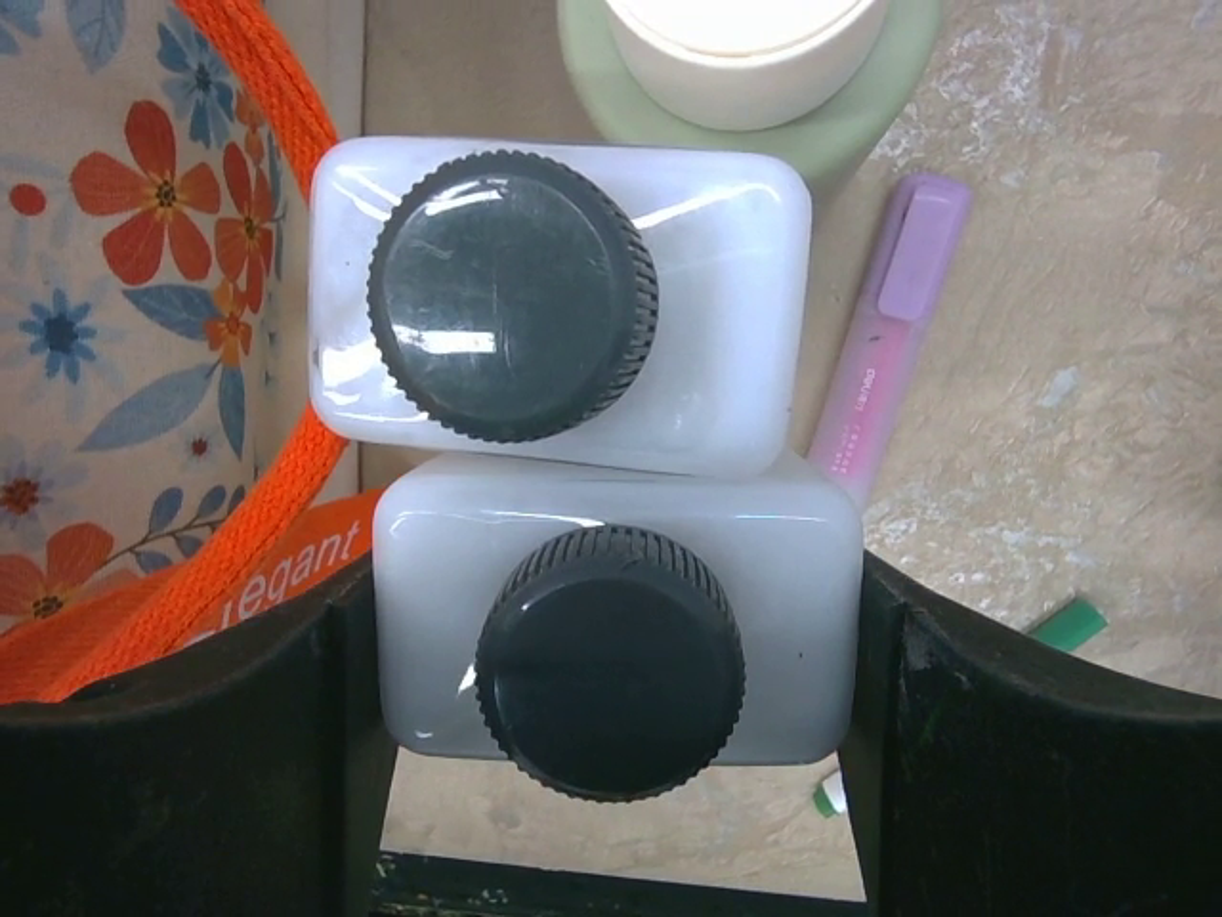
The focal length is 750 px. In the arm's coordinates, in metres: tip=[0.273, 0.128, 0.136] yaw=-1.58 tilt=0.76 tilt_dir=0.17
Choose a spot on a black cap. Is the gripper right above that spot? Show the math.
Black cap: pixel (611, 660)
Spot straight below the gripper: (617, 548)
Gap right in the picture ≈ 0.010 m
Gap up in the picture ≈ 0.002 m
Picture right, in the arm's axes = (cos(yaw), sin(yaw)) = (cos(-1.58), sin(-1.58)) = (-0.009, -1.000)
Picture up, in the arm's axes = (-sin(yaw), cos(yaw)) = (1.000, -0.009)
Move = gap right × picture right + gap up × picture up = 0.010 × (-0.009, -1.000) + 0.002 × (1.000, -0.009) = (0.002, -0.010) m
Target = tip + move = (0.273, 0.128) + (0.002, -0.010) = (0.275, 0.118) m
Distance to move = √(0.002² + (-0.010)²) = 0.010 m
Lined up (within 0.02 m)? 0.010 < 0.02, so yes
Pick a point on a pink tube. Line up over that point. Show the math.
Pink tube: pixel (888, 325)
Spot straight below the gripper: (617, 548)
Gap right in the picture ≈ 0.069 m
Gap up in the picture ≈ 0.048 m
Picture right, in the arm's axes = (cos(yaw), sin(yaw)) = (cos(-1.58), sin(-1.58)) = (-0.009, -1.000)
Picture up, in the arm's axes = (-sin(yaw), cos(yaw)) = (1.000, -0.009)
Move = gap right × picture right + gap up × picture up = 0.069 × (-0.009, -1.000) + 0.048 × (1.000, -0.009) = (0.047, -0.069) m
Target = tip + move = (0.273, 0.128) + (0.047, -0.069) = (0.320, 0.059) m
Distance to move = √(0.047² + (-0.069)²) = 0.083 m
Already lined up (within 0.02 m)? 0.083 ≥ 0.02, so no
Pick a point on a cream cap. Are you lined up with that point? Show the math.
Cream cap: pixel (749, 58)
Spot straight below the gripper: (617, 548)
Gap right in the picture ≈ 0.024 m
Gap up in the picture ≈ 0.078 m
Picture right, in the arm's axes = (cos(yaw), sin(yaw)) = (cos(-1.58), sin(-1.58)) = (-0.009, -1.000)
Picture up, in the arm's axes = (-sin(yaw), cos(yaw)) = (1.000, -0.009)
Move = gap right × picture right + gap up × picture up = 0.024 × (-0.009, -1.000) + 0.078 × (1.000, -0.009) = (0.078, -0.025) m
Target = tip + move = (0.273, 0.128) + (0.078, -0.025) = (0.351, 0.103) m
Distance to move = √(0.078² + (-0.025)²) = 0.082 m
Lined up (within 0.02 m)? 0.082 ≥ 0.02, so no
